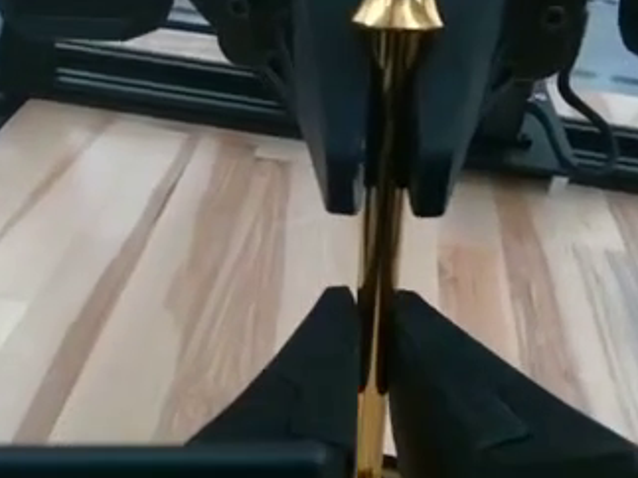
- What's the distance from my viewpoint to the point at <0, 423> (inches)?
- 11.1 inches.
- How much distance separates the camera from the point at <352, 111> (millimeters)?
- 94 millimeters.
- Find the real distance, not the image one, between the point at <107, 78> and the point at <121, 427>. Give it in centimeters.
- 31.0 centimeters.
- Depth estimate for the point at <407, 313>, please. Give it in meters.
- 0.094 meters.
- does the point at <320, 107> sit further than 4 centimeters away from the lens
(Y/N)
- Y.
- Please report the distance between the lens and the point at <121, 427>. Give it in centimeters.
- 28.9 centimeters.
